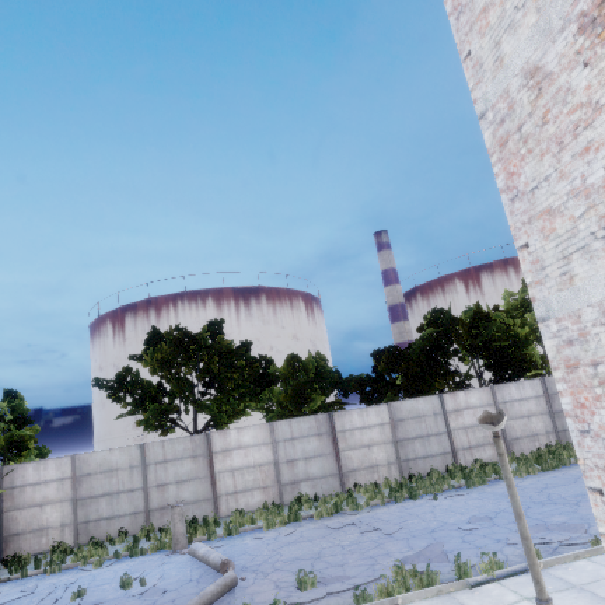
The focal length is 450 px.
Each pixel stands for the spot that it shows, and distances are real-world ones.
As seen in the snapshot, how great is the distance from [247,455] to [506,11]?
1880cm

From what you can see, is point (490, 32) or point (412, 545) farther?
point (412, 545)

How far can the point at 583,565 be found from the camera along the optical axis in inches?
340

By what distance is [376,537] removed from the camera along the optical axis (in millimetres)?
12893

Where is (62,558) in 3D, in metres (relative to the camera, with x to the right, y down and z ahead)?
(-9.02, 9.62, 16.75)

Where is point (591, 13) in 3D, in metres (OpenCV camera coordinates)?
(3.35, -3.34, 5.21)

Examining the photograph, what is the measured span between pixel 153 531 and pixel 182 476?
2.42 metres

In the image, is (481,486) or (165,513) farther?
(165,513)

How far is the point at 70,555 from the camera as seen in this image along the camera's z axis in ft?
56.8

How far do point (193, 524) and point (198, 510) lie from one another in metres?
1.93

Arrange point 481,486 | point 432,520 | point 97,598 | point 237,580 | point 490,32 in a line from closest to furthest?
point 490,32, point 237,580, point 97,598, point 432,520, point 481,486

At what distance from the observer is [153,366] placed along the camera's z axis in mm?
21349

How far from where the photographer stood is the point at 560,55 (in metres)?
5.71

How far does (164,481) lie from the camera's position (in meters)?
19.7

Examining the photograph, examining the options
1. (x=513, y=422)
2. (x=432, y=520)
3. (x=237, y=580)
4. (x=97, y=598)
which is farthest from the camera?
(x=513, y=422)

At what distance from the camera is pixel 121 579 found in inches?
471

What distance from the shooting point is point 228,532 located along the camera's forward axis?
629 inches

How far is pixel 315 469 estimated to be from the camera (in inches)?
819

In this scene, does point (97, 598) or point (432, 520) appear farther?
point (432, 520)

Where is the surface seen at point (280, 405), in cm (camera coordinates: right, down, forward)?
(-139, 665, 2872)

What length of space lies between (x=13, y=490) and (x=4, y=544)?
2.03 meters

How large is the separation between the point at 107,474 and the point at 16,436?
4.60 m

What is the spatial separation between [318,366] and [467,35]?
2321 centimetres
